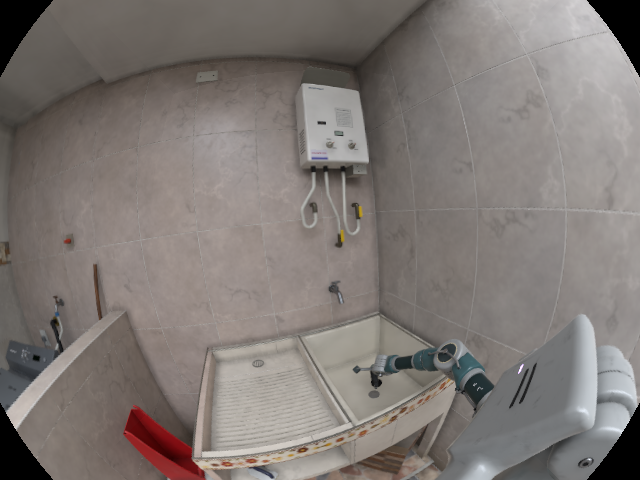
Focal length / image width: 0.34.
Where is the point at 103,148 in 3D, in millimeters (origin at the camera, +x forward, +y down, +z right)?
(624, -462, -1094)

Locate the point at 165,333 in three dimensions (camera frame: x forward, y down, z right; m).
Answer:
(0.822, 0.470, -0.777)

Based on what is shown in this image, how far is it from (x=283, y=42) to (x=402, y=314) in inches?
60.39

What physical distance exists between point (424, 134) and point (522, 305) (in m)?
0.716

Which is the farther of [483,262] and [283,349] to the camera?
[283,349]

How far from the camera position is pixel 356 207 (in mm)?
1060

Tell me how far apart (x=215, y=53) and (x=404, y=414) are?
1769 mm

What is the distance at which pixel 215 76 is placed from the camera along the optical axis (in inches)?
30.96

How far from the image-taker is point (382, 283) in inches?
46.03

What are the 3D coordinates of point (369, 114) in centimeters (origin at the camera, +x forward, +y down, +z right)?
(104.0, -69.6, 27.5)

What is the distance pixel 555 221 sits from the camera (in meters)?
0.318

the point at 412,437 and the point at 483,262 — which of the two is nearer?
the point at 483,262

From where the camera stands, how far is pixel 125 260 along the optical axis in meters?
0.734

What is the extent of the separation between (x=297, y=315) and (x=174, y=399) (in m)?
0.970

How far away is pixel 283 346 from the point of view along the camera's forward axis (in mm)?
1005

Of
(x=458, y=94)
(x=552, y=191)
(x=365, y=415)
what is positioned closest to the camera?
(x=552, y=191)

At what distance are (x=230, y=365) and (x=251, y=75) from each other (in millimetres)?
1470

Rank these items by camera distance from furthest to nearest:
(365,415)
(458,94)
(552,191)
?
(365,415) → (458,94) → (552,191)

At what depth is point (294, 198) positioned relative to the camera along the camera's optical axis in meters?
1.000

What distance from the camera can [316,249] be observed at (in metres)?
1.059

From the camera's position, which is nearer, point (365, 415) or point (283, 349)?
point (365, 415)

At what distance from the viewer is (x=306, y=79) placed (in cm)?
88.4

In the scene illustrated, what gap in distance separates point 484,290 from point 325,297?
758mm
